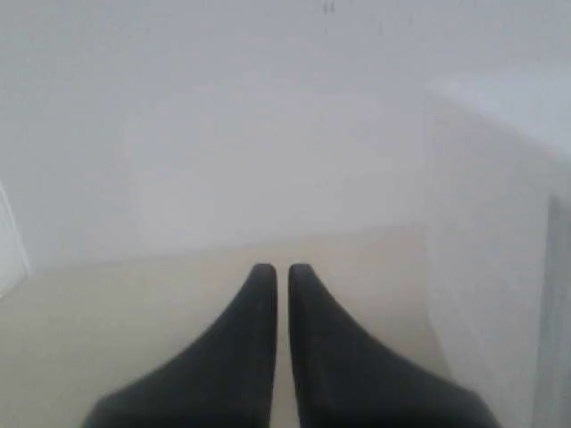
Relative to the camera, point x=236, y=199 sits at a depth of 21.0 inches.
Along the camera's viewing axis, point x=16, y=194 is 21.1 inches out.
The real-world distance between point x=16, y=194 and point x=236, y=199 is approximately 10.5 inches.
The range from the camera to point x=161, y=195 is 21.0 inches.
